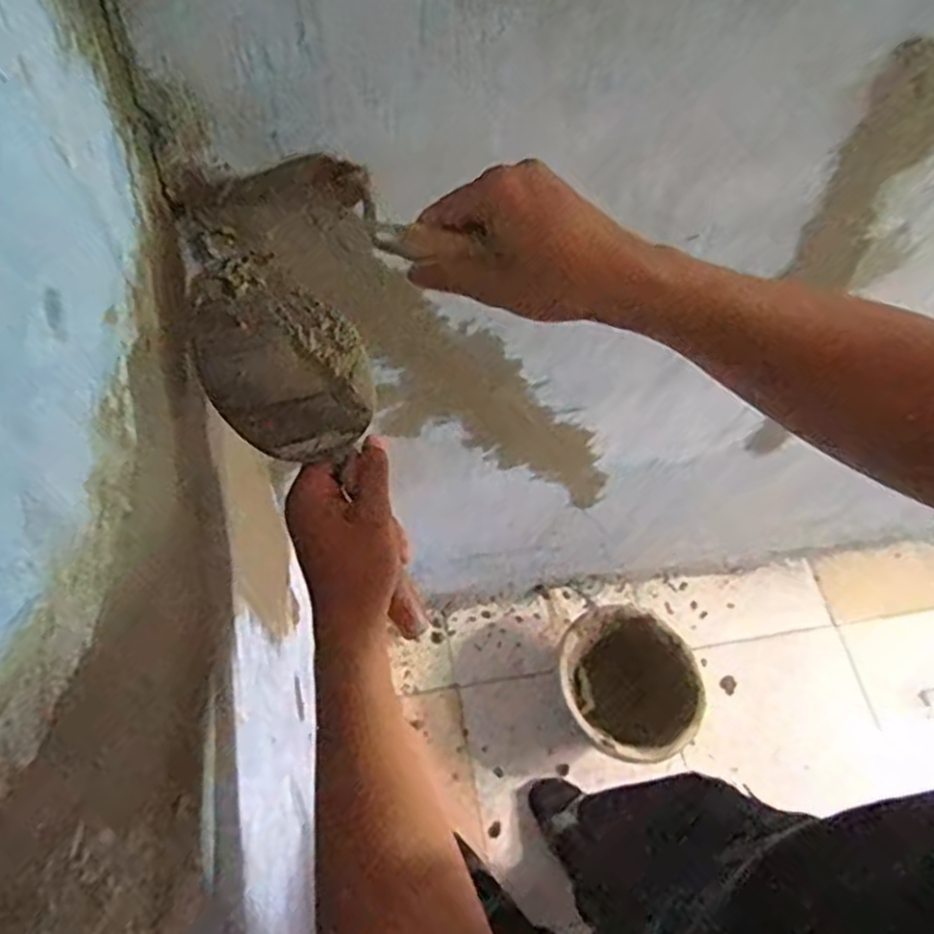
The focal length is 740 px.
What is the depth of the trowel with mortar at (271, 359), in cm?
51.3
